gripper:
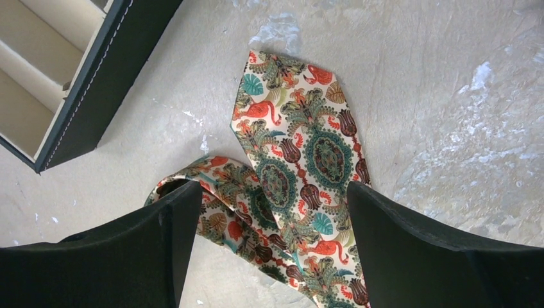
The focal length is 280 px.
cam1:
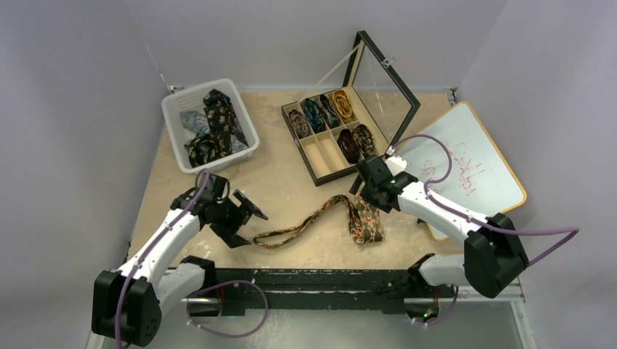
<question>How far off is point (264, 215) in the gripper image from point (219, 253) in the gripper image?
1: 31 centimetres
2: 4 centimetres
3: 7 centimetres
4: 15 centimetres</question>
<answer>3</answer>
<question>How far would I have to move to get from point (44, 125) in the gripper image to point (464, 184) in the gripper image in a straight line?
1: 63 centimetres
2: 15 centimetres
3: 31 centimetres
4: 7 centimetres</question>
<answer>3</answer>
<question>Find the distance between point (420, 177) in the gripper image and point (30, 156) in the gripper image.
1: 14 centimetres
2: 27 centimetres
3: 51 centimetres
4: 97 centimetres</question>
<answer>2</answer>
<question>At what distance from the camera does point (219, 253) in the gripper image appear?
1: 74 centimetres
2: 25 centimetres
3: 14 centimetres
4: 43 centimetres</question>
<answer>2</answer>
